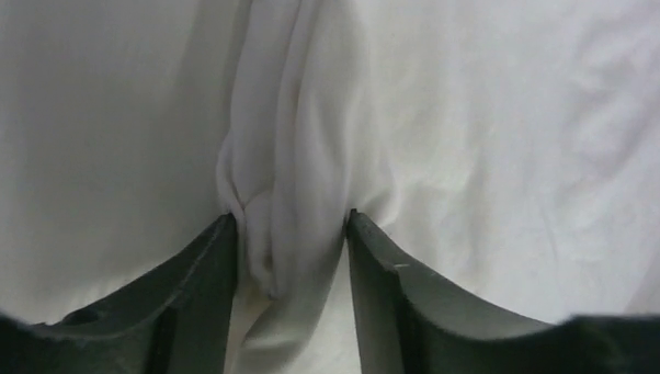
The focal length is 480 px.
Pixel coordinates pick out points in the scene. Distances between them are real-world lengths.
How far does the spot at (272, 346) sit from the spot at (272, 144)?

63 millimeters

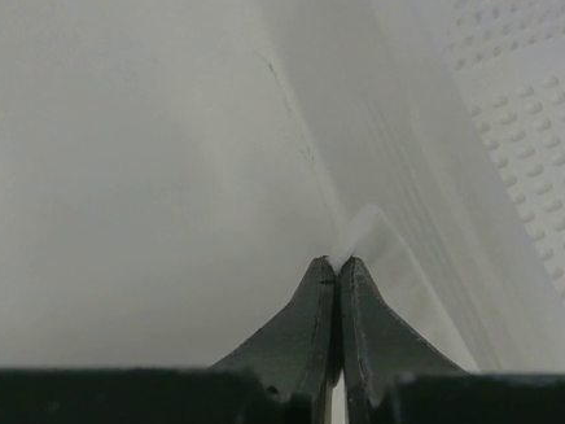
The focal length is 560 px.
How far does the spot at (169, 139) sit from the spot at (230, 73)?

42 millimeters

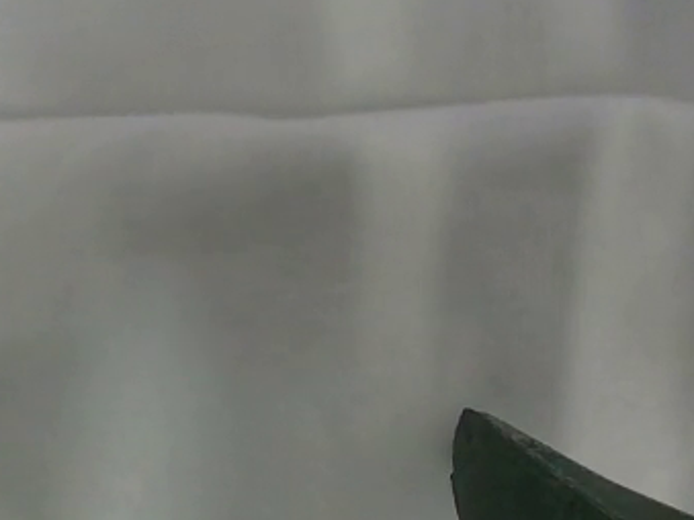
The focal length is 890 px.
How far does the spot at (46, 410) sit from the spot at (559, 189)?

93 millimeters

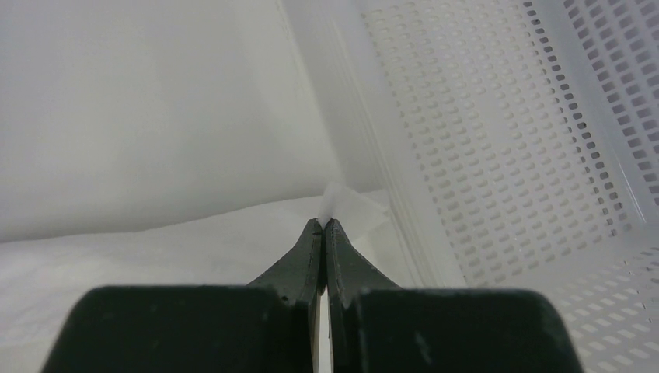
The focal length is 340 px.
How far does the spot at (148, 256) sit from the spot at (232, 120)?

121 millimeters

